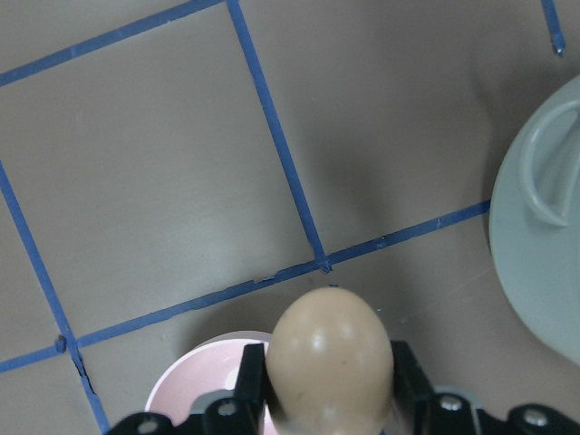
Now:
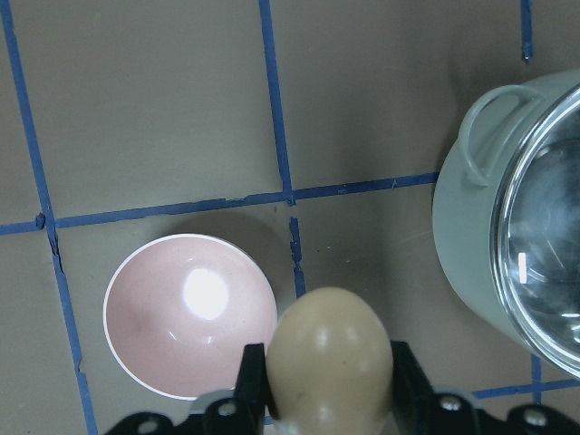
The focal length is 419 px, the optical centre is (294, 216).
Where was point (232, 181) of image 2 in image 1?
[257, 259]
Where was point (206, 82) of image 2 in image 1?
[207, 159]
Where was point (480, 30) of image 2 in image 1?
[499, 34]
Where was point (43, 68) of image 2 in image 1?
[32, 182]
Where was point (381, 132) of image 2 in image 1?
[411, 171]
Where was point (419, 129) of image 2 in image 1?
[453, 158]
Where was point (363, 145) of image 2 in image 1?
[394, 189]
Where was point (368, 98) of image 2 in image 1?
[388, 136]
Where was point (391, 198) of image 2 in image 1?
[439, 241]
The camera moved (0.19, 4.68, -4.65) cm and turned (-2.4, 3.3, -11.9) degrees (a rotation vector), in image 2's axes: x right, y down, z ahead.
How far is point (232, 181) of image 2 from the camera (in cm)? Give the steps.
In image 1: (257, 259)
Lens distortion: small
Without the rotation = (257, 259) rotated by (2.4, -3.3, 11.9) degrees = (227, 231)
Parallax in y = 231 - 181 = 50 px
Pixels from centre = 231 - 216 = 15 px
Depth = (focal length * move down - pixels from centre * move ahead) / parallax = (419 * 4.68 - 15 * (-4.65)) / 50 = (1960.92 - (-69.75)) / 50 = 2030.67 / 50 = 40.6 cm
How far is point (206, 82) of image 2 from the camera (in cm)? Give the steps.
In image 1: (207, 159)
Lens distortion: small
Without the rotation = (207, 159) rotated by (2.4, -3.3, 11.9) degrees = (197, 121)
Parallax in y = 121 - 82 = 39 px
Pixels from centre = 121 - 216 = -95 px
Depth = (focal length * move down - pixels from centre * move ahead) / parallax = (419 * 4.68 - (-95) * (-4.65)) / 39 = (1960.92 - 441.75) / 39 = 1519.17 / 39 = 39.0 cm
